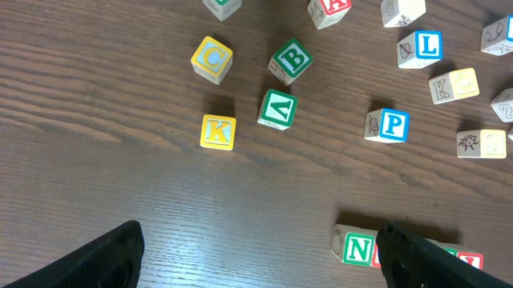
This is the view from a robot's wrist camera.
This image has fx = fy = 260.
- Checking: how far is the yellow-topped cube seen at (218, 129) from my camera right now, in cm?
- Along the camera's viewing axis, the yellow-topped cube seen at (218, 129) is 24.0 cm out.
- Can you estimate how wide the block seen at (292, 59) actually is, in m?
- The true width of the block seen at (292, 59) is 0.039 m.
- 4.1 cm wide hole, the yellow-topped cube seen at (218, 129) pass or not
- yep
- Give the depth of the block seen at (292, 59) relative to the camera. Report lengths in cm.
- Looking through the camera, the block seen at (292, 59) is about 25.1 cm away.
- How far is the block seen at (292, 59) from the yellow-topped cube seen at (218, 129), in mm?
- The 3D distance between the block seen at (292, 59) and the yellow-topped cube seen at (218, 129) comes to 98 mm.
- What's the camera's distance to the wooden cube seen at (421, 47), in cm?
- The camera sees the wooden cube seen at (421, 47) at a depth of 26.7 cm.
